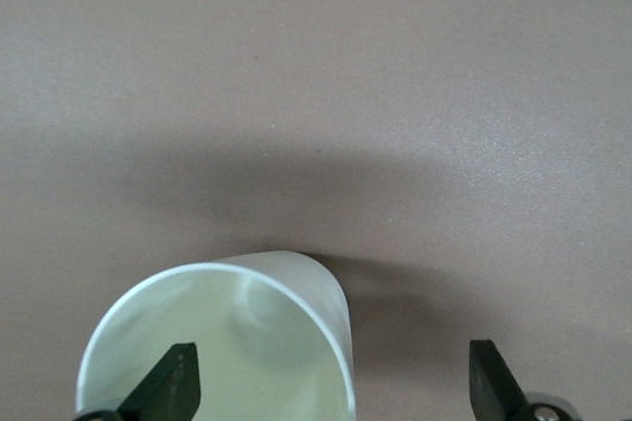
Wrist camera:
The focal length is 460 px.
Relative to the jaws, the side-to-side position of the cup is 3.2 cm left.
